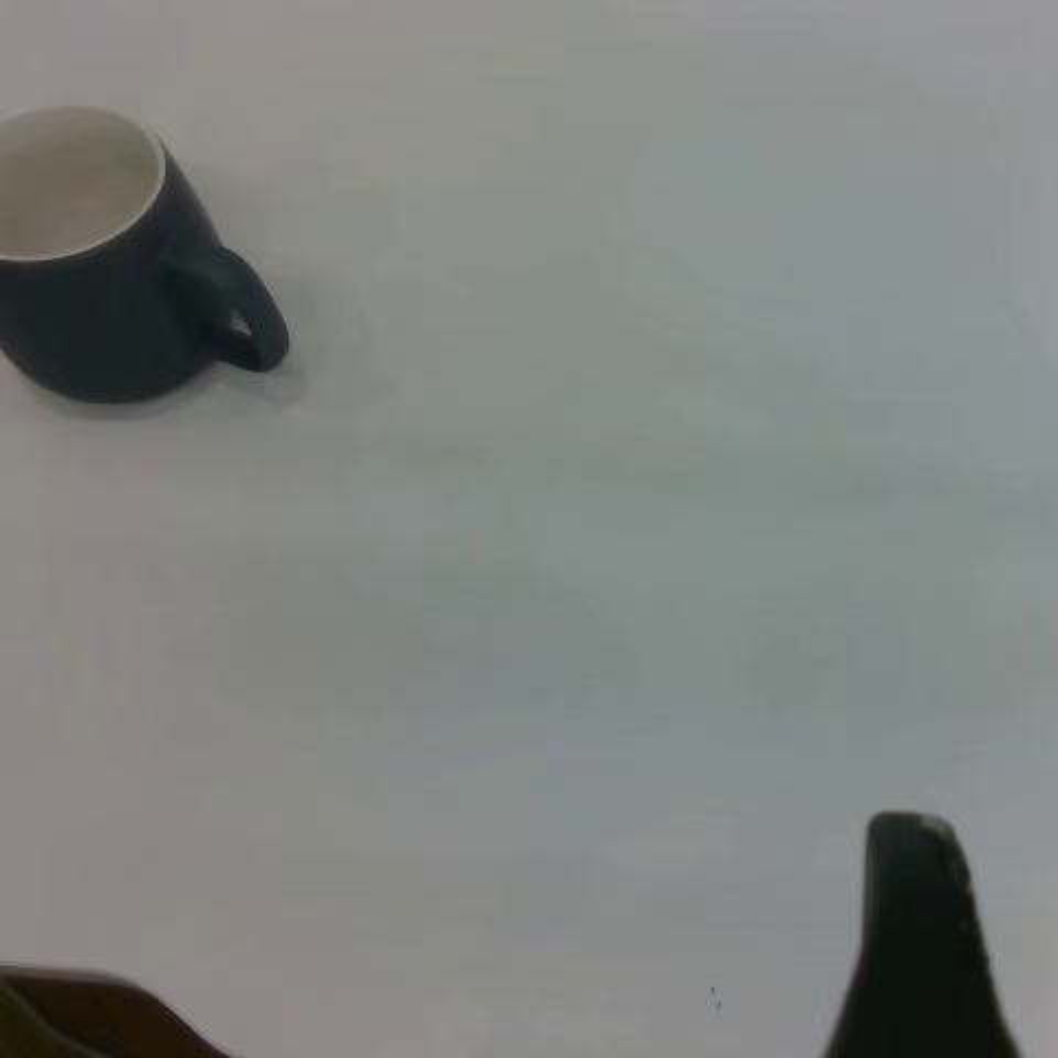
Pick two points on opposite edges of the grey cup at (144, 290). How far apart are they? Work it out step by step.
Physical size ≈ 11.0 cm
Edge pixels: (144, 128), (144, 400)
Size in the image = 400 − 128 = 272 px
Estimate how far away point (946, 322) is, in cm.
58.5
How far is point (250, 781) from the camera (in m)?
0.483
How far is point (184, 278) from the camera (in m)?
0.511
